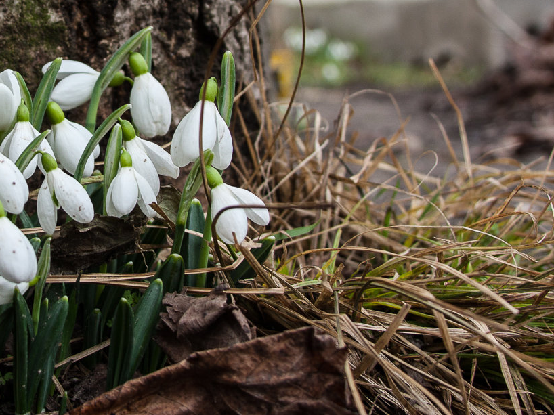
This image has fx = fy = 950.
### In this picture, how far from the camera is the brown plant debris @ <200, 325>?
[A] 56.3 cm [B] 114.7 cm [C] 27.6 cm
[C]

